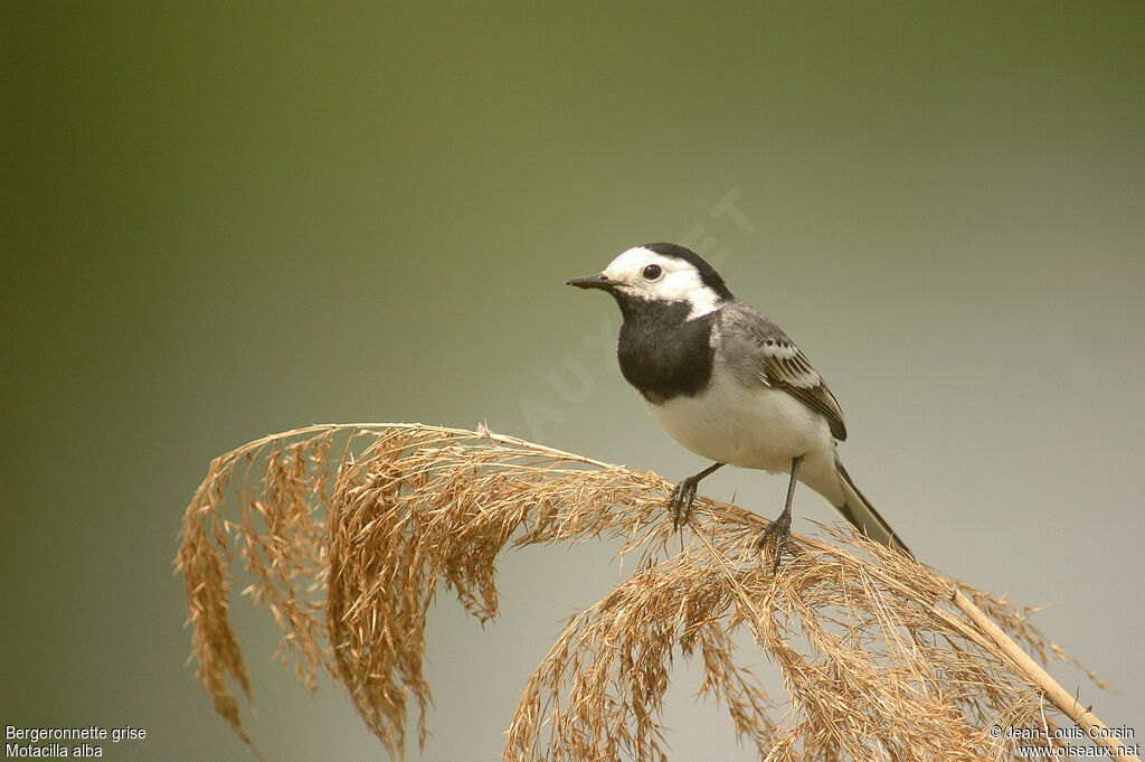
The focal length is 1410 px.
Operator: I want to know how far the white wagtail near column 728, row 383 is from the camera.
Robot: 35.5 centimeters
